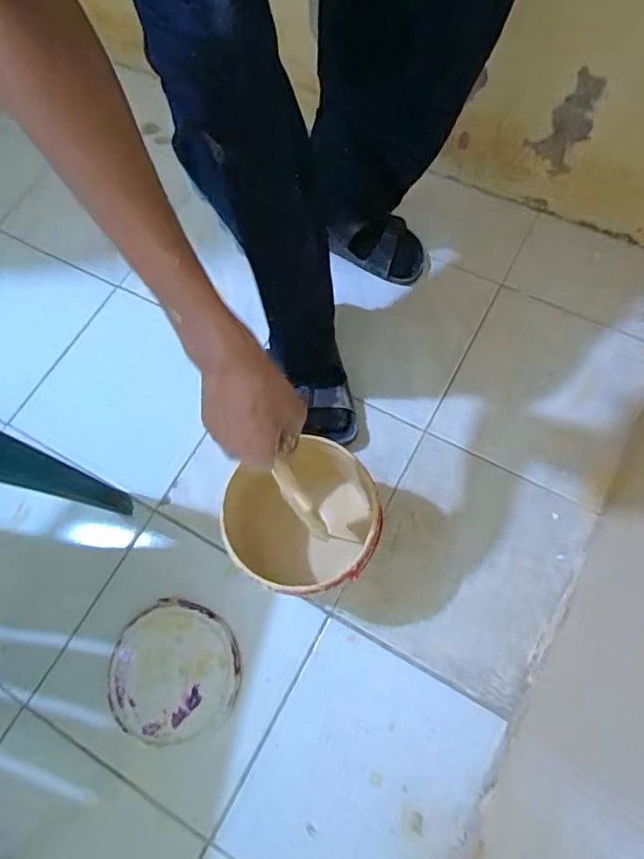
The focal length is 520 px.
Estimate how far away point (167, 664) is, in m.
0.69
